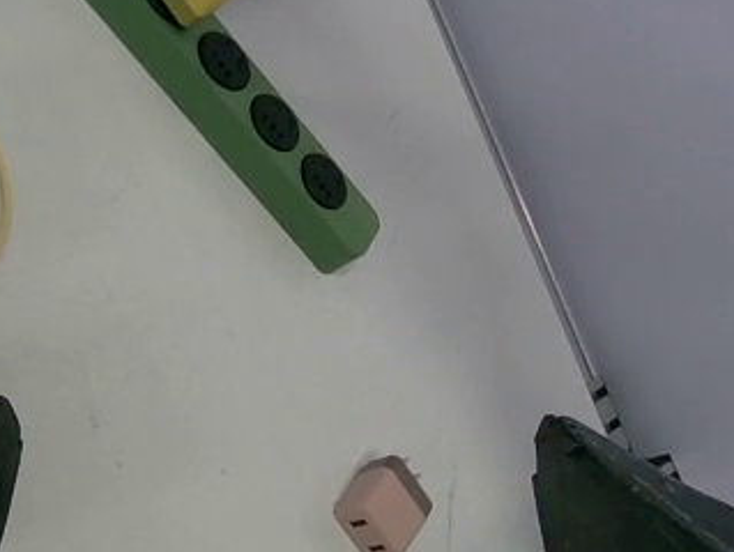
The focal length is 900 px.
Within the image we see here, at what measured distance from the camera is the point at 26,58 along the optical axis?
444 millimetres

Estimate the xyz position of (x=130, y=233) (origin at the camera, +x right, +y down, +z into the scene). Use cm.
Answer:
(-12.0, -2.2, 45.2)

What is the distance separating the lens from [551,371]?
2.371 ft

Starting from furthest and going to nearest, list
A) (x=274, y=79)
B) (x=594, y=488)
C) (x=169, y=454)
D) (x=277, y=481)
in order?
(x=274, y=79) → (x=277, y=481) → (x=169, y=454) → (x=594, y=488)

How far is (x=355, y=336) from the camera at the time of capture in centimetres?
55.6

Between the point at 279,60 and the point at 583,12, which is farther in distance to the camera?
the point at 583,12

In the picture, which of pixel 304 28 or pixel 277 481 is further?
pixel 304 28

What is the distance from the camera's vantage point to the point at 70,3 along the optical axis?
1.576ft

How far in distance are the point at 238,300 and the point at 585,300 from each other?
0.434 meters

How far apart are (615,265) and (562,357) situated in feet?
0.387

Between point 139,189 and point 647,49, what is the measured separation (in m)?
0.484

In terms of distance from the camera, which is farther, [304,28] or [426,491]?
[304,28]

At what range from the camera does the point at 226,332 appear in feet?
1.566

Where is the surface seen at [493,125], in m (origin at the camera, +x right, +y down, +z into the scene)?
(0.116, -0.139, 0.855)

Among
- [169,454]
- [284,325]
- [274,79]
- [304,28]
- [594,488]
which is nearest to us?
[594,488]

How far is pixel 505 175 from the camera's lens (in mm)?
798

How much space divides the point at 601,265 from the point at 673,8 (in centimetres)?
22.1

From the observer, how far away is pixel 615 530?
11.2 cm

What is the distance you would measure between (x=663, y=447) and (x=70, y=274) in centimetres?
58.4

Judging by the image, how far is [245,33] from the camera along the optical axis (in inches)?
23.13

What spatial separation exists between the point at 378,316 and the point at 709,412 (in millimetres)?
362

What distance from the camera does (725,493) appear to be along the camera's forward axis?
785mm

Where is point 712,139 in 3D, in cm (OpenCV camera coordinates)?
(27.8, -11.0, 75.1)
